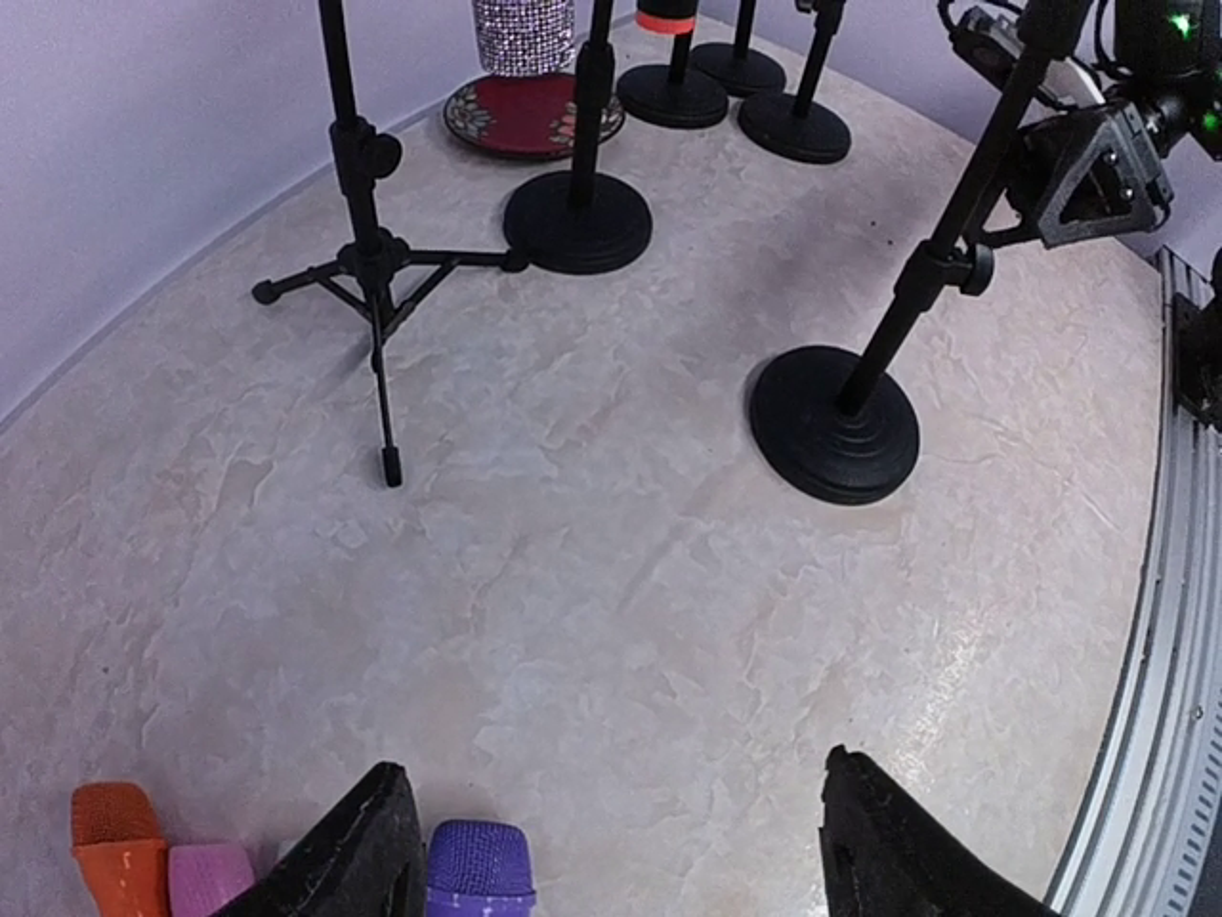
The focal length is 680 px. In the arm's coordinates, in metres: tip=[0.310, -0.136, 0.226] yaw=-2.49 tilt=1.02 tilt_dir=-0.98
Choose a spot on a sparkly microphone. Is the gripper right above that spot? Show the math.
Sparkly microphone: pixel (478, 858)
Going straight down, the gripper lands at: (578, 825)
Error right in the image ≈ -0.041 m
Error up in the image ≈ -0.017 m
Image right, in the arm's axes = (cos(yaw), sin(yaw)) = (cos(-2.49), sin(-2.49)) = (-0.795, -0.606)
Image up, in the arm's axes = (-sin(yaw), cos(yaw)) = (0.606, -0.795)
Move = error right × image right + error up × image up = -0.041 × (-0.795, -0.606) + (-0.017) × (0.606, -0.795) = (0.022, 0.038) m
New position = tip + move = (0.310, -0.136) + (0.022, 0.038) = (0.332, -0.098) m
Distance to move = √(0.022² + 0.038²) = 0.044 m
Lined up (within 0.02 m)? 0.044 ≥ 0.02, so no
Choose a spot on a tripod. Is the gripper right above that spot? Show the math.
Tripod: pixel (375, 256)
Going straight down, the gripper lands at: (578, 825)
Error right in the image ≈ -0.116 m
Error up in the image ≈ 0.270 m
Image right, in the arm's axes = (cos(yaw), sin(yaw)) = (cos(-2.49), sin(-2.49)) = (-0.795, -0.606)
Image up, in the arm's axes = (-sin(yaw), cos(yaw)) = (0.606, -0.795)
Move = error right × image right + error up × image up = -0.116 × (-0.795, -0.606) + 0.270 × (0.606, -0.795) = (0.256, -0.144) m
New position = tip + move = (0.310, -0.136) + (0.256, -0.144) = (0.566, -0.280) m
Distance to move = √(0.256² + (-0.144)²) = 0.294 m
Lined up (within 0.02 m)? 0.294 ≥ 0.02, so no
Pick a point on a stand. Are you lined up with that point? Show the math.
Stand: pixel (833, 421)
Going straight down, the gripper lands at: (578, 825)
Error right in the image ≈ 0.151 m
Error up in the image ≈ 0.219 m
Image right, in the arm's axes = (cos(yaw), sin(yaw)) = (cos(-2.49), sin(-2.49)) = (-0.795, -0.606)
Image up, in the arm's axes = (-sin(yaw), cos(yaw)) = (0.606, -0.795)
Move = error right × image right + error up × image up = 0.151 × (-0.795, -0.606) + 0.219 × (0.606, -0.795) = (0.013, -0.266) m
New position = tip + move = (0.310, -0.136) + (0.013, -0.266) = (0.323, -0.402) m
Distance to move = √(0.013² + (-0.266)²) = 0.266 m
Lined up (within 0.02 m)? 0.266 ≥ 0.02, so no
